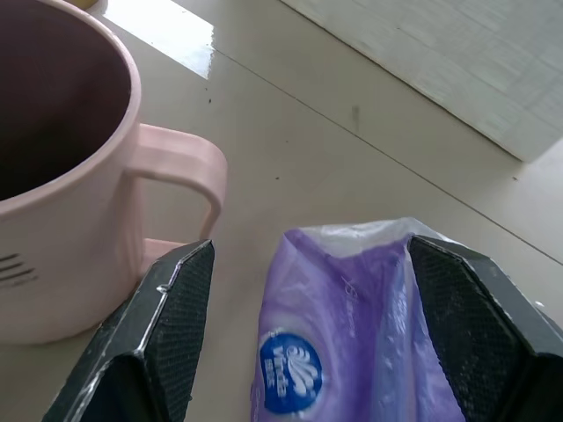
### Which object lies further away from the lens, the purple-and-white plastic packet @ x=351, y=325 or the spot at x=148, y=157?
the purple-and-white plastic packet @ x=351, y=325

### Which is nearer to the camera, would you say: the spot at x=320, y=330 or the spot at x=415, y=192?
the spot at x=320, y=330

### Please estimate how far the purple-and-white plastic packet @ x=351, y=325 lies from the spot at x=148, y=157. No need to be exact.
10cm

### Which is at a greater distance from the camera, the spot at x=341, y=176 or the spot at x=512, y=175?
the spot at x=512, y=175

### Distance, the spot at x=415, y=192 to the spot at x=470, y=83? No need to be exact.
13cm

